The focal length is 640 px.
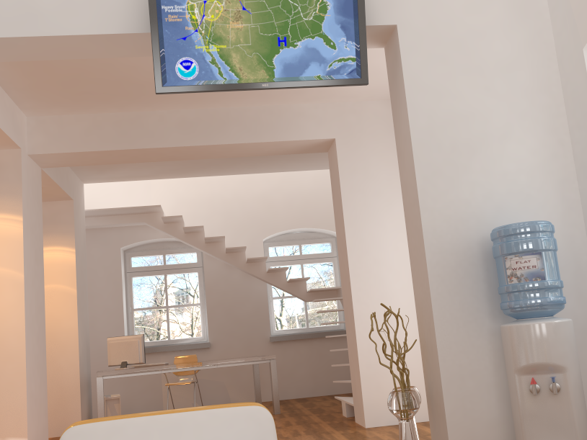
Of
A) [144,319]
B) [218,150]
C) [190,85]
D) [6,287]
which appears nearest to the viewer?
[190,85]

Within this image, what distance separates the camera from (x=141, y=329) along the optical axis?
12.1 meters

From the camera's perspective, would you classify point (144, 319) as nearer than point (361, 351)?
No

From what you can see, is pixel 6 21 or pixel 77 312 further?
pixel 77 312

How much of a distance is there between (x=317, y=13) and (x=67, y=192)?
16.5ft

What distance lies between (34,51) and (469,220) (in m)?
3.13

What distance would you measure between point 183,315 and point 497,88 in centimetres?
897

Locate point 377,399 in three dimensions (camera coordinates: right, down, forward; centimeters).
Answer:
(84, 179, 634)

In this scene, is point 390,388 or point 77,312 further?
point 77,312

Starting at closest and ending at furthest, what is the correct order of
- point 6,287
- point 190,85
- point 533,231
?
point 533,231 < point 190,85 < point 6,287

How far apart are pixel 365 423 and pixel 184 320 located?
6543 mm

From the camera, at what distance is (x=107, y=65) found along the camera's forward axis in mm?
5531

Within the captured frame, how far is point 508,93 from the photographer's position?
4.42 metres

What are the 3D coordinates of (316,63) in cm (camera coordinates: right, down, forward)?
(15, -103, 421)

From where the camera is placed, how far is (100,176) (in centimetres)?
885

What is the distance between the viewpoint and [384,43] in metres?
4.70

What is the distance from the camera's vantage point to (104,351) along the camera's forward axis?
9.92 metres

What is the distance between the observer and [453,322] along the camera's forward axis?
4069mm

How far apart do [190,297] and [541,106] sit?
897cm

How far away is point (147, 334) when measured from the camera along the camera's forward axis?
1207cm

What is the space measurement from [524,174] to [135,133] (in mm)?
3957

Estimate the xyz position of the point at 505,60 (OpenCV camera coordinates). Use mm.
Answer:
(1468, -1104, 4469)

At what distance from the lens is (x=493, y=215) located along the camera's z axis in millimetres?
4239
